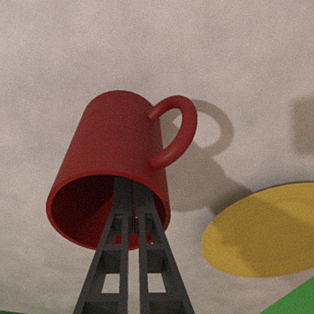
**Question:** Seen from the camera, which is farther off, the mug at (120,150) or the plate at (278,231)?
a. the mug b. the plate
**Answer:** b.

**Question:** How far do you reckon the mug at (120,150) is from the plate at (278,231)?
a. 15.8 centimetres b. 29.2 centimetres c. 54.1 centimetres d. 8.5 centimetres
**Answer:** b.

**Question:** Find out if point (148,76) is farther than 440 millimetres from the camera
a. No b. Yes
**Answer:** a.

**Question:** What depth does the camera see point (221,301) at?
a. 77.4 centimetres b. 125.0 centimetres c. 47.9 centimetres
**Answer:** c.

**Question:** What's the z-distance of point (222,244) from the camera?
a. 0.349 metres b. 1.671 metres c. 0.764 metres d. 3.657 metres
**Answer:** a.

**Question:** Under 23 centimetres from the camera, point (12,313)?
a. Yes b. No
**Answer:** b.

